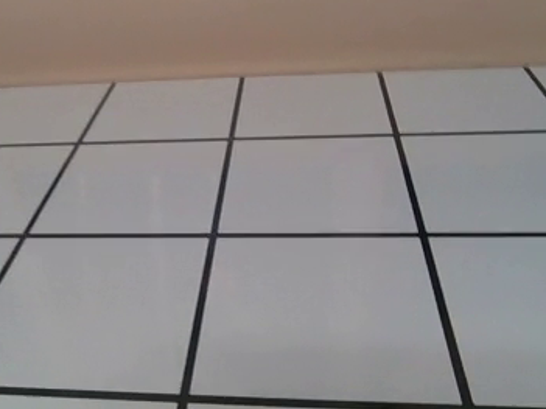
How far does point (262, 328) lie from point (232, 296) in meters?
0.024

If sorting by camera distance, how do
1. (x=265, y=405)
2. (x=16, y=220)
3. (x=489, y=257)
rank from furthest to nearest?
(x=16, y=220) > (x=489, y=257) > (x=265, y=405)

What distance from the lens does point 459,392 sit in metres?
0.222

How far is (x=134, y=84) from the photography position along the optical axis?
46.4 cm

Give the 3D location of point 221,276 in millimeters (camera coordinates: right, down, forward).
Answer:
(-24, 33, 277)

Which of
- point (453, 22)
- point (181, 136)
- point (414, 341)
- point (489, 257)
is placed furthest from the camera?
point (453, 22)

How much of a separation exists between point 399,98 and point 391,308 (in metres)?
0.205

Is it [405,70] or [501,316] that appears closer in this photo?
[501,316]

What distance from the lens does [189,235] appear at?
0.303m

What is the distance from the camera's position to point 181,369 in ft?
0.759

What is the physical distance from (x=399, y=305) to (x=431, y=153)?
0.130 metres

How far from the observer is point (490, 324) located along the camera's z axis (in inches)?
9.83

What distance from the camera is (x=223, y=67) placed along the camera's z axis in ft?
1.668

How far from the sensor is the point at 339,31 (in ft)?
1.615

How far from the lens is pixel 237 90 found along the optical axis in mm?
447

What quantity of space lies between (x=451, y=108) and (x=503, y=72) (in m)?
0.070

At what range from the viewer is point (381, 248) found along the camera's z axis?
29.1cm

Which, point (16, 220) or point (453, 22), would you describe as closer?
point (16, 220)

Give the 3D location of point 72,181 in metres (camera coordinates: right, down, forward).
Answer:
(-0.118, -0.014, 0.351)

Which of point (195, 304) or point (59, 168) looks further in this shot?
point (59, 168)

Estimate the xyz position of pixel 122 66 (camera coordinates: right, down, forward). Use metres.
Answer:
(-0.127, -0.116, 0.509)

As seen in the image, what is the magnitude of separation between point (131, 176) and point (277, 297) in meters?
0.134

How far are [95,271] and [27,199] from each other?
85mm
